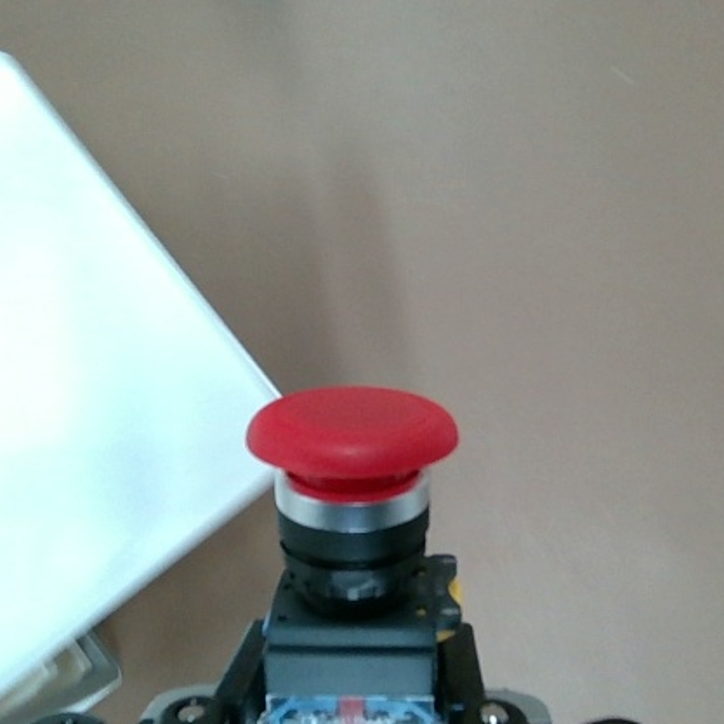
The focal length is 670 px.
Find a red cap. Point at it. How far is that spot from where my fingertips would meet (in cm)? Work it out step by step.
Where the fingertips would meet: at (364, 664), depth ≈ 16.4 cm
Red cap: at (348, 443), depth ≈ 12.1 cm
Forward = object depth − fingertip depth = 12.1 − 16.4 = -4.3 cm
Right of the fingertips ≈ 0.0 cm
Down from the fingertips ≈ -5.5 cm
Distance = √(forward² + right² + down²) = √((-4.3)² + 0.0² + (-5.5)²) = 7.0 cm
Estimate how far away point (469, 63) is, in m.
0.479
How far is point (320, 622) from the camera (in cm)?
12.8
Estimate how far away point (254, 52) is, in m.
0.481
